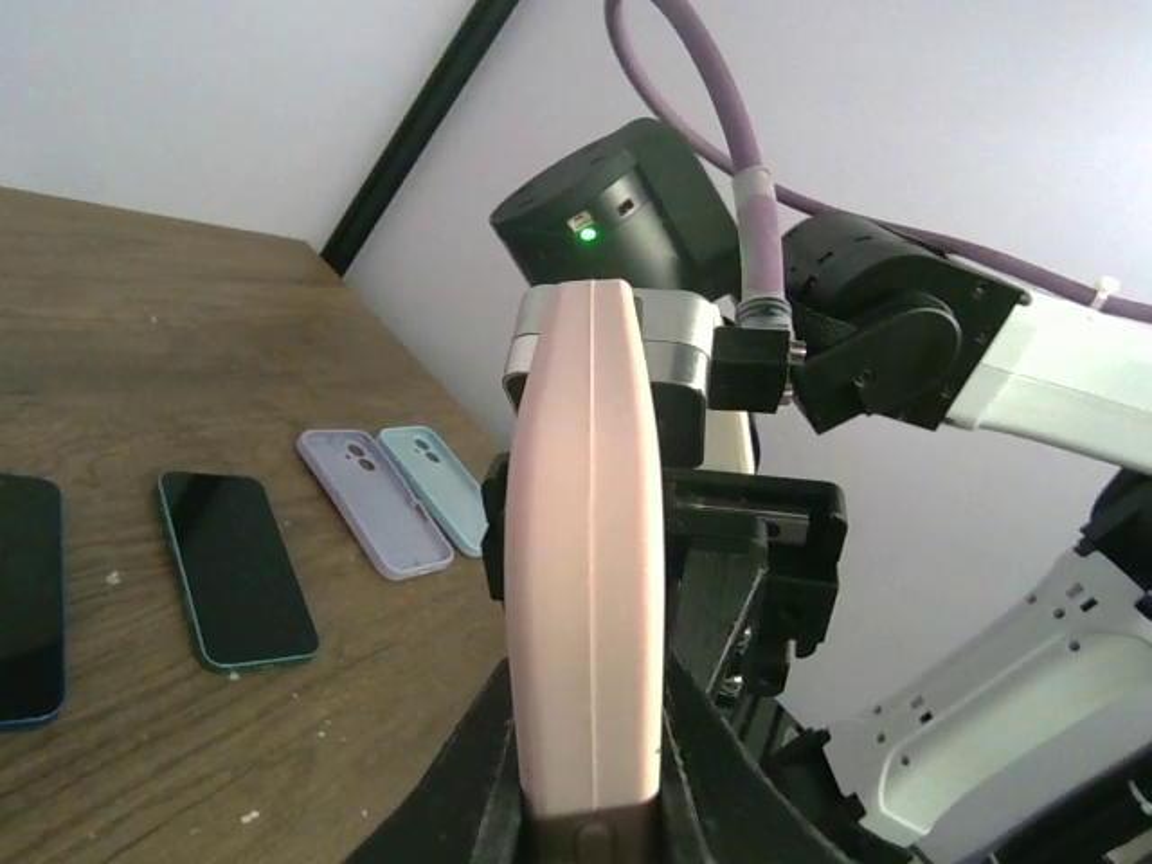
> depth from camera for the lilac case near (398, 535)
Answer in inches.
22.3 in
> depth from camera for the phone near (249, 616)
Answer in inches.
16.4 in
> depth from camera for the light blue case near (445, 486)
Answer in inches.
26.0 in
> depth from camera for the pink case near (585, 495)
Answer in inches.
2.4 in
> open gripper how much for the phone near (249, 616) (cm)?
6.9 cm
